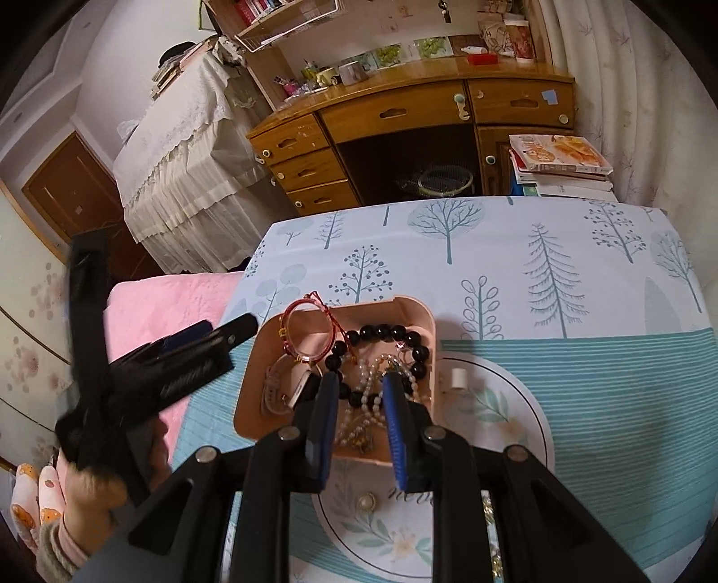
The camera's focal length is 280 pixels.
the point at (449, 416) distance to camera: 20.1 cm
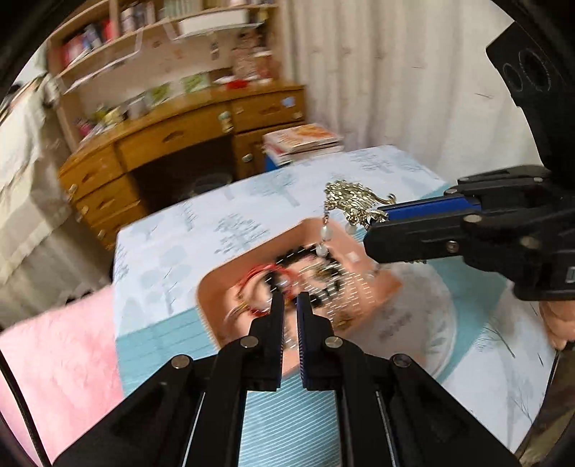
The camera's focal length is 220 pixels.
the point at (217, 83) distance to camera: 100.5 cm
